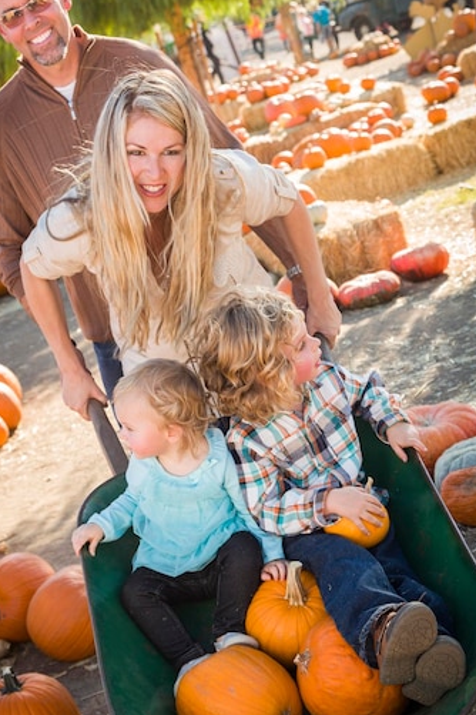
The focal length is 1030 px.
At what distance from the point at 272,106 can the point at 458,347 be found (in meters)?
10.1

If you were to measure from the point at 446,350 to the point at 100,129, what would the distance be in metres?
3.73

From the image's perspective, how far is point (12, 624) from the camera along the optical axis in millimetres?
4369

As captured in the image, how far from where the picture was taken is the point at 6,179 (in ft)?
12.4

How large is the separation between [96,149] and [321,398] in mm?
899

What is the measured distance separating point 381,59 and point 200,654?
21.3 meters

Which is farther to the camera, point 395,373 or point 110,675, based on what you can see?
point 395,373

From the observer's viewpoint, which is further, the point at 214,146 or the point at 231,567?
the point at 214,146

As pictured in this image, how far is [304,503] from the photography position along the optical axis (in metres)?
2.60

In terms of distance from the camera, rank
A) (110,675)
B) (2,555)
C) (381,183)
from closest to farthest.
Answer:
1. (110,675)
2. (2,555)
3. (381,183)

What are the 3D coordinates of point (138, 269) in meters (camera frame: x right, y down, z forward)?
(-0.27, -0.24, 2.83)

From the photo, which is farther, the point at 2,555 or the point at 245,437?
the point at 2,555

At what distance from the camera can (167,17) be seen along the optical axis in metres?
12.4

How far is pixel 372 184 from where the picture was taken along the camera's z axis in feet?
34.7

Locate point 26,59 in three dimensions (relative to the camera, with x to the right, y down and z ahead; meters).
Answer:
(-0.76, -1.06, 3.70)

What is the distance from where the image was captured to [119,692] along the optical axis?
7.25ft

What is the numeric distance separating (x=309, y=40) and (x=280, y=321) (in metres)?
27.6

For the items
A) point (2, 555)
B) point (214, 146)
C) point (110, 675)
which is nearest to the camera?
point (110, 675)

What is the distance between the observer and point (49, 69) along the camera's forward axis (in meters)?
3.63

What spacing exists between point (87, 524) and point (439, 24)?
17.3 meters

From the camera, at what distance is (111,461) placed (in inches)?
124

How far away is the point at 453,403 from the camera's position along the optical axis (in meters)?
4.78

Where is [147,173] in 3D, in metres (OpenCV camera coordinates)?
(-0.24, -0.48, 2.73)
